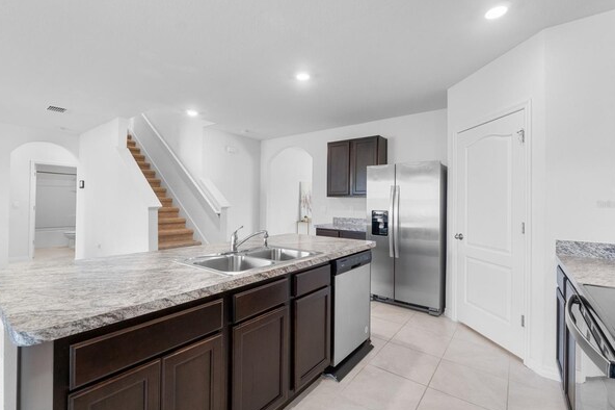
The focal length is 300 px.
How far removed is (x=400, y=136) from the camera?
14.9ft

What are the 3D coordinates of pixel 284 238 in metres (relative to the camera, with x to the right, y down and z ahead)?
(-0.23, 0.33, 2.93)

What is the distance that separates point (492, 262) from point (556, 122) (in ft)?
4.15

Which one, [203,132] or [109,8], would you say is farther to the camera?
[203,132]

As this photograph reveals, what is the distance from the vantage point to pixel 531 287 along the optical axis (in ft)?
7.98

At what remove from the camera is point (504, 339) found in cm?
270

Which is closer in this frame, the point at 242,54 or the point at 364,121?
the point at 242,54

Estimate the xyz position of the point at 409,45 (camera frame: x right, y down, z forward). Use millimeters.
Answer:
(832, -1301, 2489)

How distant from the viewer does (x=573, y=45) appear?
87.6 inches

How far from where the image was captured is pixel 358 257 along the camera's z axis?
8.22ft

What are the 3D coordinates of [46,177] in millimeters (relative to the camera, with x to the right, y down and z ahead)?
(-6862, -721, 7808)

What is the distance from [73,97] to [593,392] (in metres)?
5.13

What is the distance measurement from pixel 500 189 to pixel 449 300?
1381 millimetres

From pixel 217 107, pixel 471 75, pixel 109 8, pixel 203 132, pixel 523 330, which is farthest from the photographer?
pixel 203 132

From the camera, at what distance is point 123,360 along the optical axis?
1080 millimetres

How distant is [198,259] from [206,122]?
381cm

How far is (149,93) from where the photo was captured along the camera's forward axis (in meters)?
3.51

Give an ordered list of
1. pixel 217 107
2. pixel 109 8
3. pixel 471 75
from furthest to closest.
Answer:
pixel 217 107 → pixel 471 75 → pixel 109 8

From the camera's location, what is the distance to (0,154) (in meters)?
4.87

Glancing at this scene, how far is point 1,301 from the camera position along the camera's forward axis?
1068 mm

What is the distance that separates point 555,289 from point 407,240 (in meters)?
1.54

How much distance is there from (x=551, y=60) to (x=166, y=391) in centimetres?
318

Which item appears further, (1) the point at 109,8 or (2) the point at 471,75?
(2) the point at 471,75
